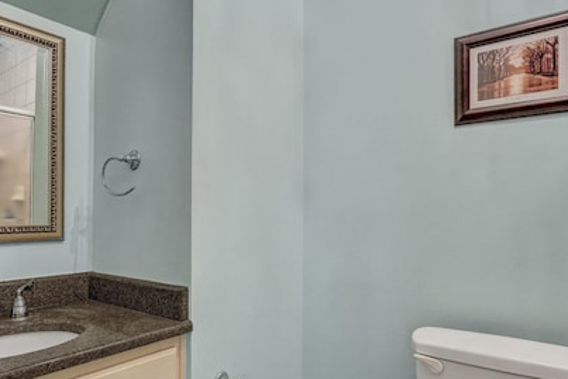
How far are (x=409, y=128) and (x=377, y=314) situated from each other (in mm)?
722

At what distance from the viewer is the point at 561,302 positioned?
1333 millimetres

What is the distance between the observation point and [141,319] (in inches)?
49.3

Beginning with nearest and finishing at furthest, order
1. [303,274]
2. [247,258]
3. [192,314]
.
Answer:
[192,314], [247,258], [303,274]

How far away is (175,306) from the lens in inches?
49.0

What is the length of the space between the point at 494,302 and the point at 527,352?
9.6 inches

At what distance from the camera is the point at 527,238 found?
1.39m

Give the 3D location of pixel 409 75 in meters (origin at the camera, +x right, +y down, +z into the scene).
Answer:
(0.45, -0.42, 1.62)

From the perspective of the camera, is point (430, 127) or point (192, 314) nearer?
point (192, 314)

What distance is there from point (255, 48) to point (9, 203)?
42.0 inches

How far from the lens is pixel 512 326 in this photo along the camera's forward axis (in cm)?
139

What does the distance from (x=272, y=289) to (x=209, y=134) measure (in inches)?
26.7

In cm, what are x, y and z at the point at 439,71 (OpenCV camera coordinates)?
(54, -41, 157)

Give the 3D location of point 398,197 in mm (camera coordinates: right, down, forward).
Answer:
(422, 38, 1610)

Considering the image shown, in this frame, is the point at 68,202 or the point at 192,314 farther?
the point at 68,202

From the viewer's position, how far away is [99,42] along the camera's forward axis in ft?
5.33

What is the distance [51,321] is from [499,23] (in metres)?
1.76

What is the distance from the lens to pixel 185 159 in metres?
1.30

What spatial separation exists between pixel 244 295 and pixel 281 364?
1.32 feet

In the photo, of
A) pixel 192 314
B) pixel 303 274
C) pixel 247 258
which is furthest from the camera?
pixel 303 274

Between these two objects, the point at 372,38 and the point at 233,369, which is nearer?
the point at 233,369

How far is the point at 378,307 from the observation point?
63.9 inches

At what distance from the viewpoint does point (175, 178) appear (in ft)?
4.32
